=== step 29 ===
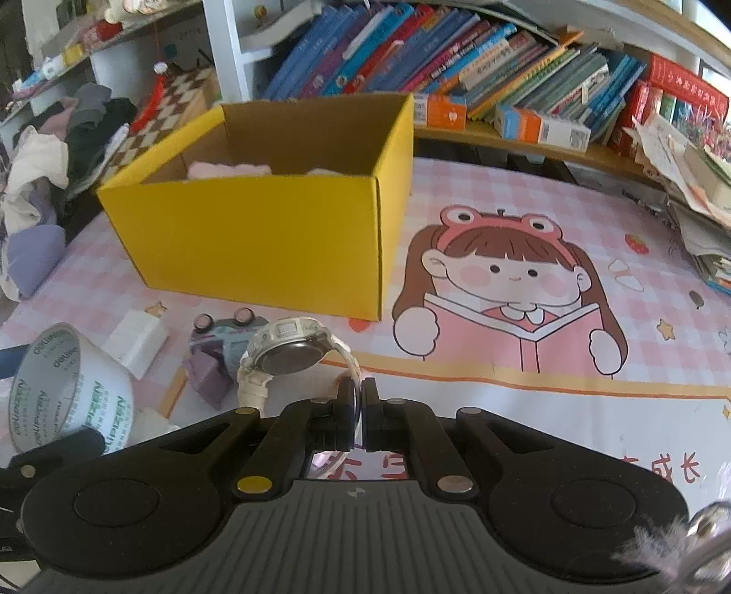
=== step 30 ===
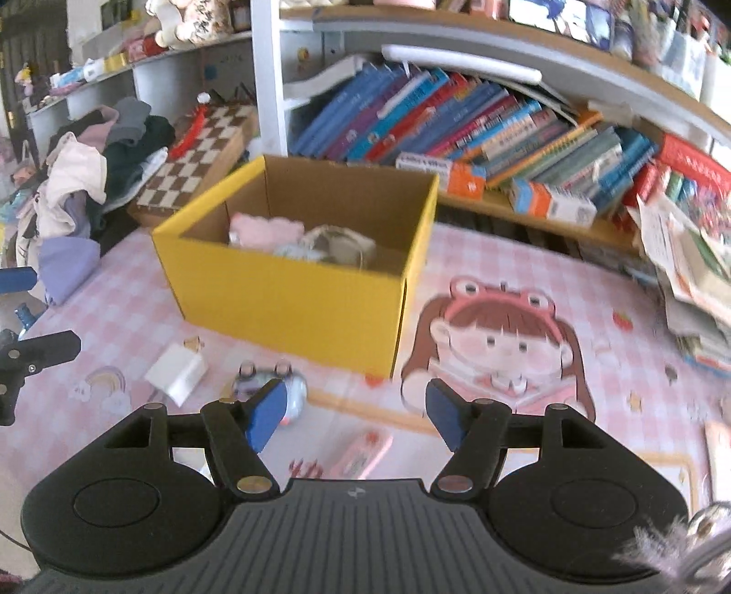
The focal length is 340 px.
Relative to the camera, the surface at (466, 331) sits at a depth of 351 mm.
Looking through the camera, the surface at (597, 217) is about 487 mm away.
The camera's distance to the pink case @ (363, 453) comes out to 236 mm.
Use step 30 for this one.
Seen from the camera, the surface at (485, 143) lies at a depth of 487 mm.
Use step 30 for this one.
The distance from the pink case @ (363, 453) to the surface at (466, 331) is 180 mm.
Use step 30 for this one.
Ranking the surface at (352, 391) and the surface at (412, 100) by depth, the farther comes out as the surface at (412, 100).
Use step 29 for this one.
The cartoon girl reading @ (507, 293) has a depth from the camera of 268 mm.
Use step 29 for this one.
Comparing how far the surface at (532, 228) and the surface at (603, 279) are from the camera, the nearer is the surface at (603, 279).
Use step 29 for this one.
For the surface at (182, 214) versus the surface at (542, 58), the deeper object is the surface at (542, 58).
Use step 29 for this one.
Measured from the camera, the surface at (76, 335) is 134 mm away.
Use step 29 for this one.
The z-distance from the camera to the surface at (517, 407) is 200 mm.
